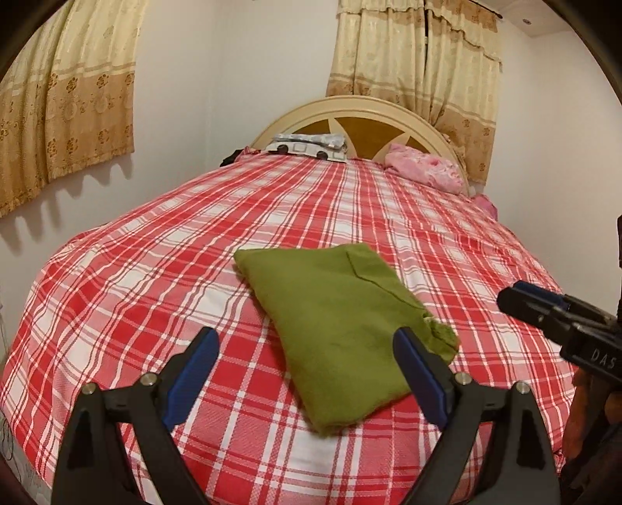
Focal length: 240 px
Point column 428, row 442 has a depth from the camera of 17.3 centimetres.
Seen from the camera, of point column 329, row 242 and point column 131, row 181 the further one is point column 131, row 181.
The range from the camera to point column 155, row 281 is 32.5 centimetres.
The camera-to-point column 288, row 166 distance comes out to 114.5 centimetres.
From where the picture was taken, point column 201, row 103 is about 158.4 centimetres away.
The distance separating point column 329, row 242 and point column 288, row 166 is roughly 80.5 centimetres.
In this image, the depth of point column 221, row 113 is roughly 172.5 centimetres.
